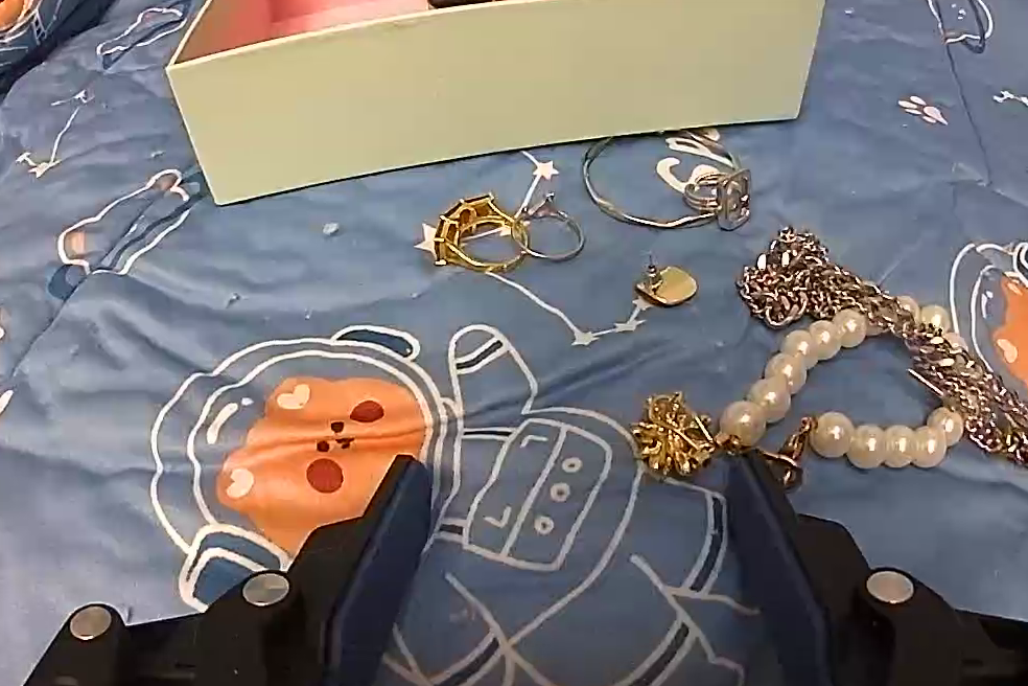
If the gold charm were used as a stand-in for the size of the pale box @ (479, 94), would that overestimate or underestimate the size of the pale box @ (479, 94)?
underestimate
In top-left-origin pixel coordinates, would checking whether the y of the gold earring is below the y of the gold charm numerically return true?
yes
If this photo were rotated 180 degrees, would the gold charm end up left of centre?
yes
